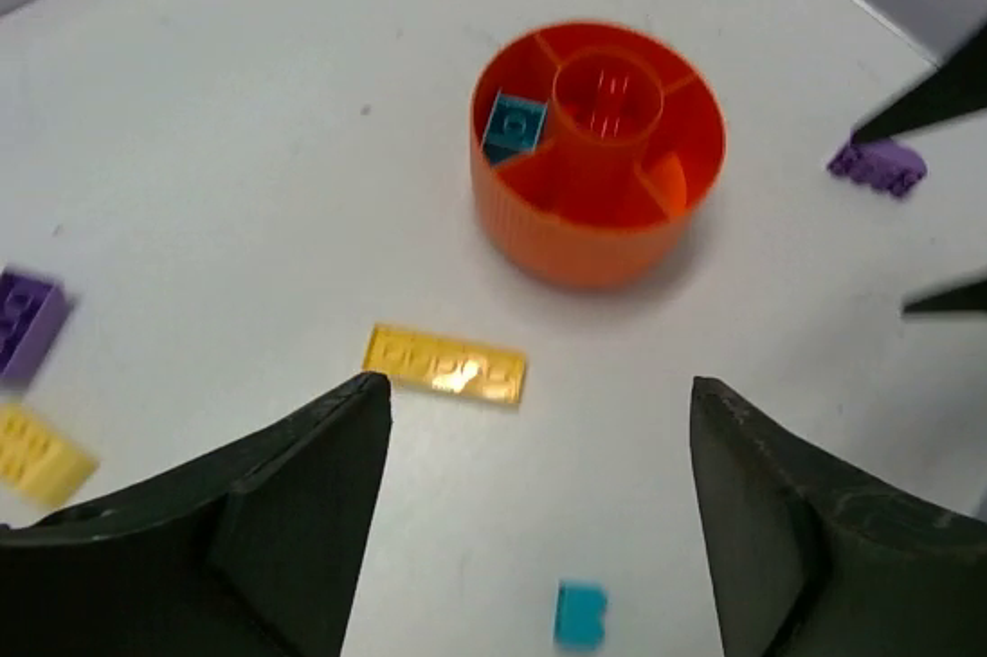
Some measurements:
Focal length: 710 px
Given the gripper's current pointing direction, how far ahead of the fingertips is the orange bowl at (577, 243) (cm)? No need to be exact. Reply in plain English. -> Looks like 19 cm.
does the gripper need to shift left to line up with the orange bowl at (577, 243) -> Nope.
